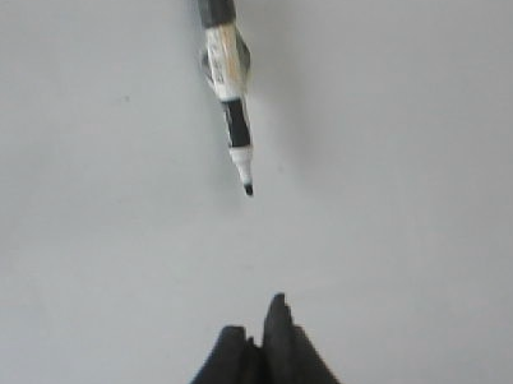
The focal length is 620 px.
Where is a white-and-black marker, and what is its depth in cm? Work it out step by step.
Location: (226, 58)
Opposite edges: (205, 74), (247, 71)
Span in the image = sqrt((247 - 205)^2 + (74 - 71)^2) = 42 px
Actual span: about 2.4 cm
Depth = focal length * actual span / span in the image = 620 * 2.4 / 42 = 35.4 cm
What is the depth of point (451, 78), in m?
0.391
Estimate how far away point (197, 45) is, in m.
0.368
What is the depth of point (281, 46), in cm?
37.4
